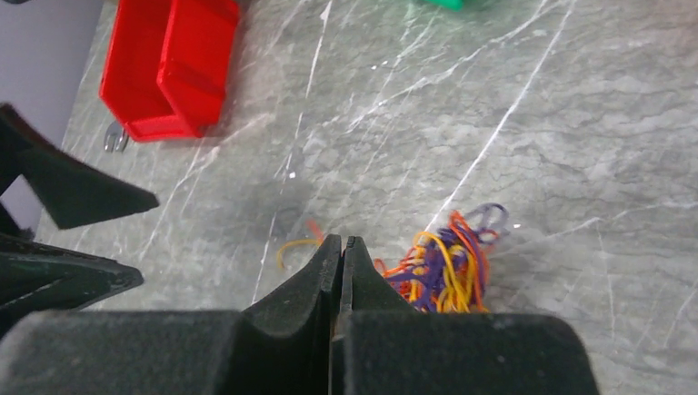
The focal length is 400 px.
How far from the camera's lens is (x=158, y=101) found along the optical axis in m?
0.486

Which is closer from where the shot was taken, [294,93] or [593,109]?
[593,109]

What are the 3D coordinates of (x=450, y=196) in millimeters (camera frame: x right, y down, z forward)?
(74, -1, 285)

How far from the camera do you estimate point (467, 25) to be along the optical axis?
11.84 inches

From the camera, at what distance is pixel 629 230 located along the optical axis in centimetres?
22.3

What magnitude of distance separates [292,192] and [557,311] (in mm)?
234

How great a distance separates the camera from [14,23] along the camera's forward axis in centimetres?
61.6

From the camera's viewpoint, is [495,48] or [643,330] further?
[495,48]

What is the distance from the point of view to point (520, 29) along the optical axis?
278 mm

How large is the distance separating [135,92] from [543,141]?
0.440 m

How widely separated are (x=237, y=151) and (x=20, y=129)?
0.180 m

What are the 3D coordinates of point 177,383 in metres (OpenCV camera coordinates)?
(-0.013, 0.014, 0.030)

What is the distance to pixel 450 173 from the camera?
28.8 centimetres

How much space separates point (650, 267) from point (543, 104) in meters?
0.118

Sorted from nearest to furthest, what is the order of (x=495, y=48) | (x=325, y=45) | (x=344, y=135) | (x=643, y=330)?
(x=643, y=330), (x=495, y=48), (x=344, y=135), (x=325, y=45)

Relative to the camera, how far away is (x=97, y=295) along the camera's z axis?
0.242 meters

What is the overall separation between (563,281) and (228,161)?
33.2cm

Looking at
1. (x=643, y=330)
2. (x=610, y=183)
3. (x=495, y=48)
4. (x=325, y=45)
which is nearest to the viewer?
(x=643, y=330)

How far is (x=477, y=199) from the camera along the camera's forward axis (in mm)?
273

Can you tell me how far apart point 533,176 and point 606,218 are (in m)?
0.049

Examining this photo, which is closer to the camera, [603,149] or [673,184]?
[673,184]

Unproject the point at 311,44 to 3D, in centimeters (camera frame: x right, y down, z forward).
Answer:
(-3.7, -15.1, 38.8)

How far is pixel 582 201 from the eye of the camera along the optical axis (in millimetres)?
238
